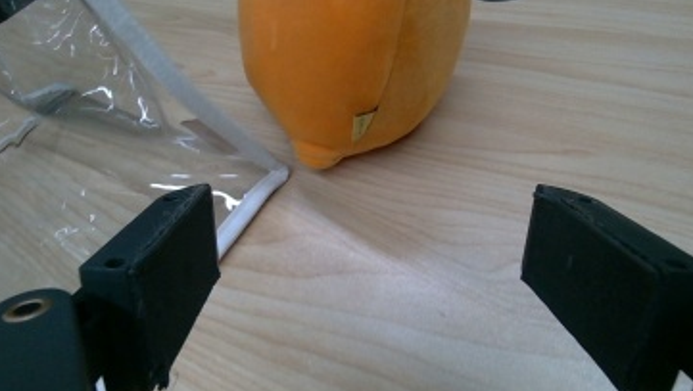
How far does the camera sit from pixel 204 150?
0.866 feet

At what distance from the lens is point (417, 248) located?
0.632 ft

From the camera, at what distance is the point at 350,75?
0.545 ft

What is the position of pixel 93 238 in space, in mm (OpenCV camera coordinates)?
(-147, 25, 237)

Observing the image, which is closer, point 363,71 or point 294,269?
point 363,71

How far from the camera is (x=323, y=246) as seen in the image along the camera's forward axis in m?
0.203

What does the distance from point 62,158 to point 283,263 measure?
204 millimetres

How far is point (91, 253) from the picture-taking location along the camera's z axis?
23.1cm

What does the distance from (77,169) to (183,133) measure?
78 mm

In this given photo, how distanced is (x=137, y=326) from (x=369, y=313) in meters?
0.123

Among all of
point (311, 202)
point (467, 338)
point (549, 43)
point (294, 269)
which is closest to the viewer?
point (467, 338)

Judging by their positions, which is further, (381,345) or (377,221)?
(377,221)

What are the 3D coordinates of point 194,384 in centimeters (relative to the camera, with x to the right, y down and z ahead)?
(-6.4, 8.0, 17.4)

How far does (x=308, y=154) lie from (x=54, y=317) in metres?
0.160

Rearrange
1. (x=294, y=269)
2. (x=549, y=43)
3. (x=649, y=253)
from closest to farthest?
(x=649, y=253) → (x=294, y=269) → (x=549, y=43)

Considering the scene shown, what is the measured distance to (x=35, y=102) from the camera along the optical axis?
0.346 metres

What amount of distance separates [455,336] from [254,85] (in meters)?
0.146

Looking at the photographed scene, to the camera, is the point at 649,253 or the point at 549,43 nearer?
the point at 649,253

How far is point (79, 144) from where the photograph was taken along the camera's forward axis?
0.978ft

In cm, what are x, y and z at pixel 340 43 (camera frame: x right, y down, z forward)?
(-0.2, -5.8, 15.8)

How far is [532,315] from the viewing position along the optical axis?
0.541 feet

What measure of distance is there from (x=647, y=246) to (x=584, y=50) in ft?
0.727

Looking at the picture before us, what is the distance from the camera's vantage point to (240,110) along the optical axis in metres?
0.284
